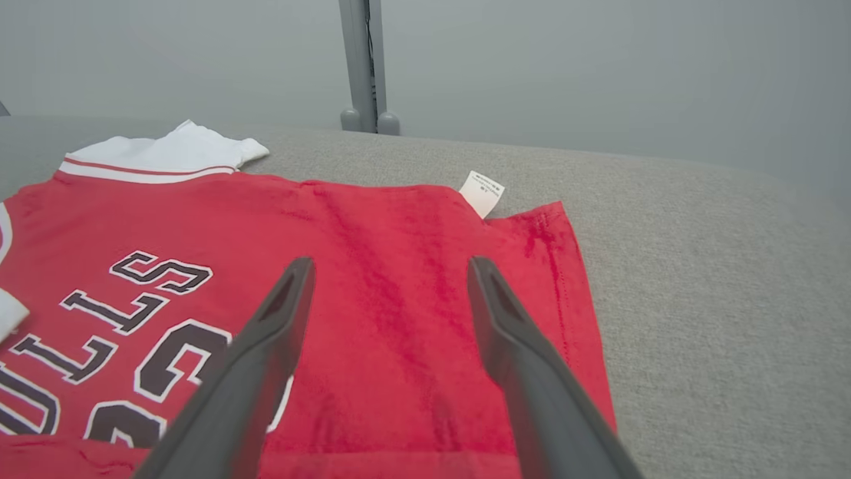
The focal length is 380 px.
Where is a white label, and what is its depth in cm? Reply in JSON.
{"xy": [480, 189], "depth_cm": 24.0}
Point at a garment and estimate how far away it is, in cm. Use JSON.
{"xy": [140, 249], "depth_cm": 24.2}
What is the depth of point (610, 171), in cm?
31.4
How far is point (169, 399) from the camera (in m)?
0.171
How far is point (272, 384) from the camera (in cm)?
7.5
